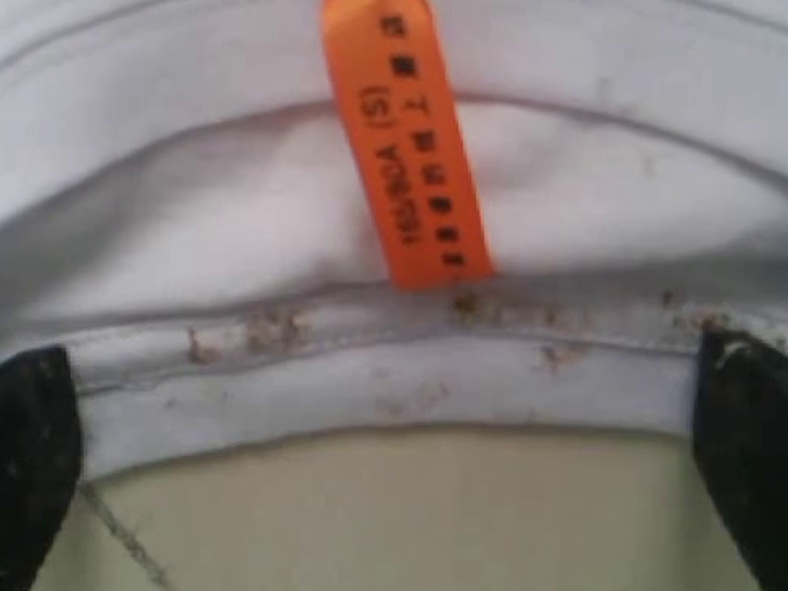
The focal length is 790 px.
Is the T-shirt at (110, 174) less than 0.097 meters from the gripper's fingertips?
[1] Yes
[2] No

1

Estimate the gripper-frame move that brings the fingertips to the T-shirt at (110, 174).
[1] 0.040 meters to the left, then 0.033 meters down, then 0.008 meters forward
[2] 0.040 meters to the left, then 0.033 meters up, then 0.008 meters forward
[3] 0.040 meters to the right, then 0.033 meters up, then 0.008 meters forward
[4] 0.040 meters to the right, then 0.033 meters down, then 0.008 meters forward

2

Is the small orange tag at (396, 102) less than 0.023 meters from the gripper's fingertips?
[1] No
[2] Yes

1

